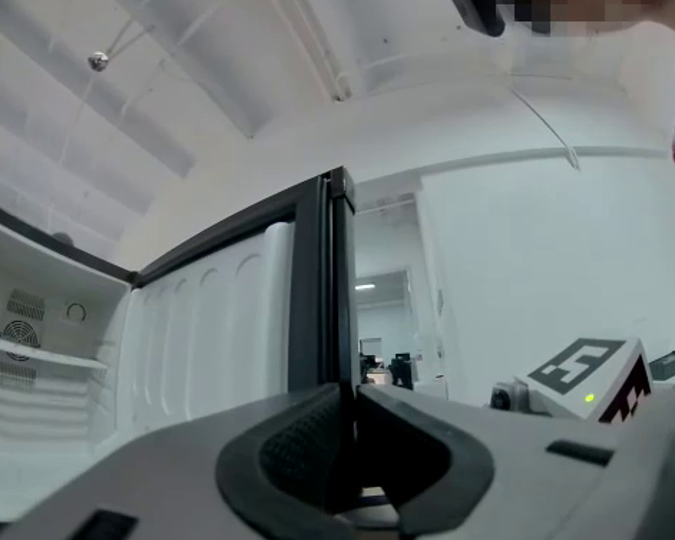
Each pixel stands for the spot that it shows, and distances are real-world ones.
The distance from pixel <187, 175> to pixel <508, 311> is 4.4 m.
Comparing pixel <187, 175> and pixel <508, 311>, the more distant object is pixel <187, 175>.
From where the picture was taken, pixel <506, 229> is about 1.0 m away.
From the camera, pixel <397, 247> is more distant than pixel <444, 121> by 2.1 m.
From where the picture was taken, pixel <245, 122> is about 2.4 m away.
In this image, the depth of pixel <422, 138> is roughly 1.4 m.
